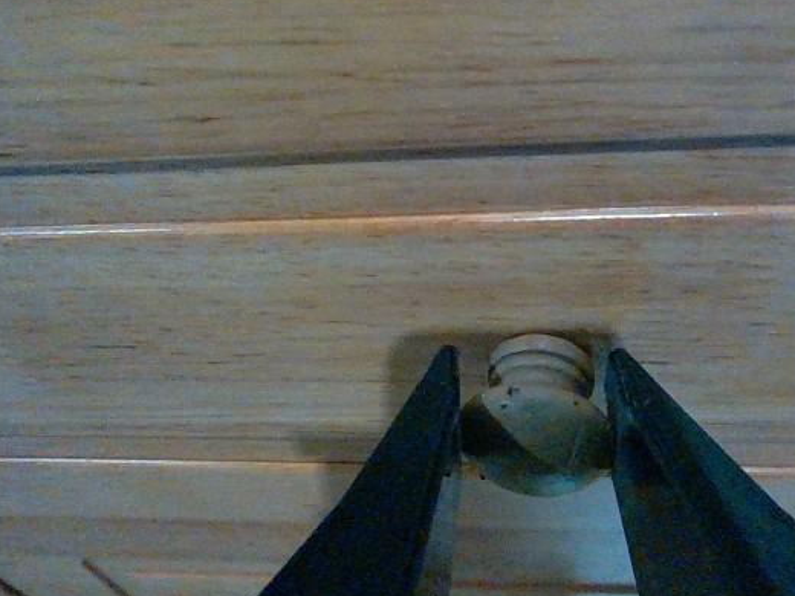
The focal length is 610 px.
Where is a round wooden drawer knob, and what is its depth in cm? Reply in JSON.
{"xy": [538, 421], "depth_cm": 8.9}
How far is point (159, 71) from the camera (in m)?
0.073
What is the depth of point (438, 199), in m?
0.084
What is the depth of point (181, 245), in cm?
9.2
